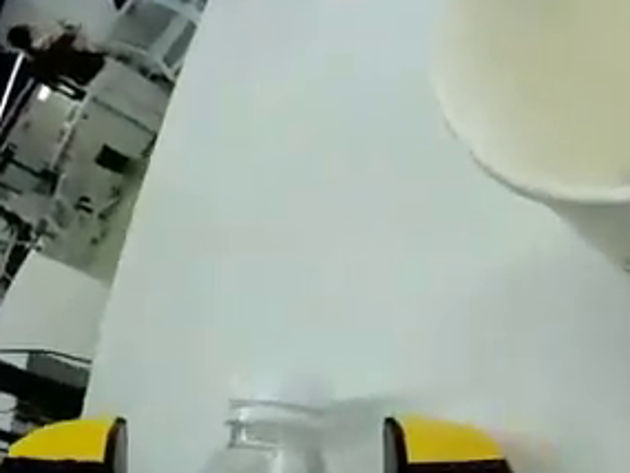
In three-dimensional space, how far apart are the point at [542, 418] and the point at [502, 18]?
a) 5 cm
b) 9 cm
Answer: b
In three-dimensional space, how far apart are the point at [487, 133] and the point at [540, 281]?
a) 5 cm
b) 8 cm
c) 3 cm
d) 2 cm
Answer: b
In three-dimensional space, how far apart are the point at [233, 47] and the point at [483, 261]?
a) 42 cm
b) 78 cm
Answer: a
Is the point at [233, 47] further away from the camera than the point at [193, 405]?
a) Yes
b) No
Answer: a
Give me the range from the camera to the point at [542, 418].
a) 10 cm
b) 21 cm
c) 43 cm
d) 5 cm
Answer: a
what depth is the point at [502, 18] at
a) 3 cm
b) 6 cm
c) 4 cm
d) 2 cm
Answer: b
